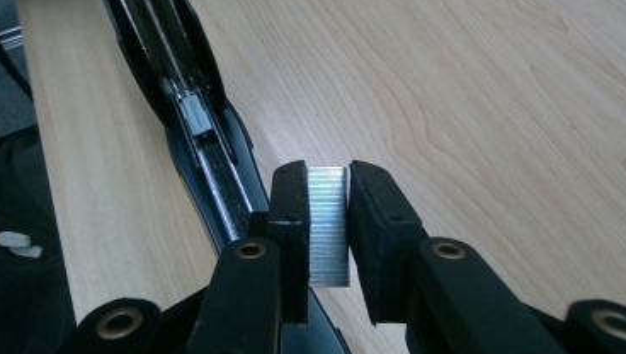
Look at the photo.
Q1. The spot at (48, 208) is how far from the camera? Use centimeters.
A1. around 32.5 cm

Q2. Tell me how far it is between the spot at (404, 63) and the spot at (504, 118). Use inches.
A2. around 3.3 in

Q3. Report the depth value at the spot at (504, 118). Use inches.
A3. around 10.7 in

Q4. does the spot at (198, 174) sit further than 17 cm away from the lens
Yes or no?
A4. yes

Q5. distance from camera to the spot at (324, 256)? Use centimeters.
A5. around 9.8 cm

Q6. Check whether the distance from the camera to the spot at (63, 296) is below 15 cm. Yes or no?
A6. no

